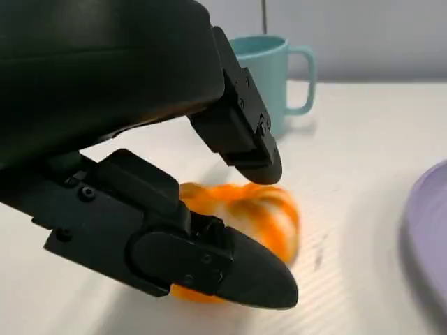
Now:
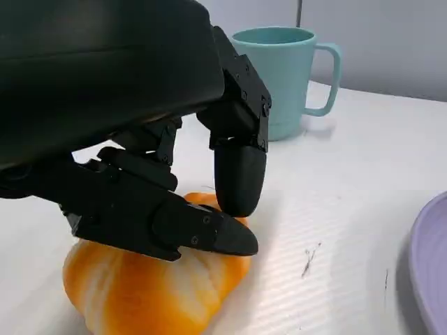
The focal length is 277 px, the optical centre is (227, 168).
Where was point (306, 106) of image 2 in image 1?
[288, 106]
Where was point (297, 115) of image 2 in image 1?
[280, 116]
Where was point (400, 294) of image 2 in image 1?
[405, 270]
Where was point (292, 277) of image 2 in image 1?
[306, 272]
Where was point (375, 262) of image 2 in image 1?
[378, 245]
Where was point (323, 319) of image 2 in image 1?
[341, 307]
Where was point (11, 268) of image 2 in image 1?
[33, 313]
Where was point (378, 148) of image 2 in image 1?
[360, 136]
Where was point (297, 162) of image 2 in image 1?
[289, 161]
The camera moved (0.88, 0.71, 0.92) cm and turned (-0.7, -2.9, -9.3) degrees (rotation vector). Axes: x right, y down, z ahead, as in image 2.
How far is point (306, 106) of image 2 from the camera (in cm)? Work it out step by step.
Same point in image 1: (288, 106)
Lens distortion: small
Without the rotation = (288, 106) rotated by (0.7, 2.9, 9.3) degrees = (313, 114)
Shift in y = 114 - 106 = 8 px, too small to triangulate
Depth by eye ≈ 35.8 cm
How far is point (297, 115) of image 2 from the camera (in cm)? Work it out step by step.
Same point in image 1: (280, 116)
Lens distortion: small
Without the rotation = (280, 116) rotated by (0.7, 2.9, 9.3) degrees = (303, 122)
Shift in y = 122 - 115 = 7 px, too small to triangulate
Depth by eye ≈ 28.0 cm
